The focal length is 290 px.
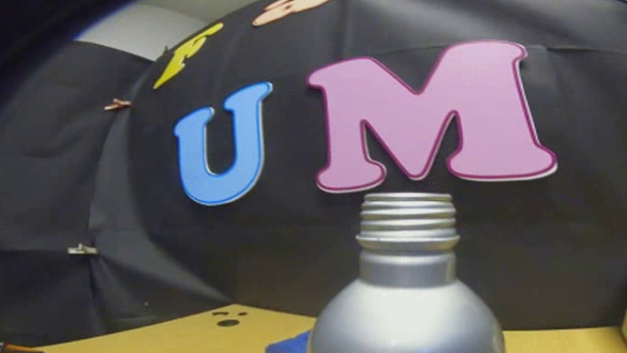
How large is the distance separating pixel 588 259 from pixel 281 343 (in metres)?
0.522

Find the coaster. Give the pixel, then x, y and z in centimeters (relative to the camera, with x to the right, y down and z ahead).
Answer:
[290,347], at (-5.5, 28.6, 36.3)

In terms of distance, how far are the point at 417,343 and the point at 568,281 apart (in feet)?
1.375

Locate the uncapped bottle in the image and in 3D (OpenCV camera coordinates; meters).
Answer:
(404,347), at (0.022, 0.052, 0.060)

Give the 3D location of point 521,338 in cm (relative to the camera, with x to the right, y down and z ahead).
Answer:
(32.1, 27.8, 28.5)

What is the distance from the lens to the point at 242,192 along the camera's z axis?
1.884 feet

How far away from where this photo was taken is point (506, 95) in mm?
320

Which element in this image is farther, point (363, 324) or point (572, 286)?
point (572, 286)

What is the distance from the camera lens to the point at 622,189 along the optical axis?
0.724 ft

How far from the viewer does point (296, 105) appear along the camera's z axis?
49.8 centimetres

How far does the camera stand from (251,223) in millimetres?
570

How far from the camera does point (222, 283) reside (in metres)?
0.663

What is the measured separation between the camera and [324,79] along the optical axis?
1.523ft

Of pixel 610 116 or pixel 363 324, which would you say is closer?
pixel 363 324

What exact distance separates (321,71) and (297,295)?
0.491 m

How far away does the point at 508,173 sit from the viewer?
32.4 centimetres

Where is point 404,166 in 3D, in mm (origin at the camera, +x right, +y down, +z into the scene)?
(131, -19, 404)

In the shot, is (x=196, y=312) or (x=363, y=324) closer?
(x=363, y=324)

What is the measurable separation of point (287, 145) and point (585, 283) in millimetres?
568
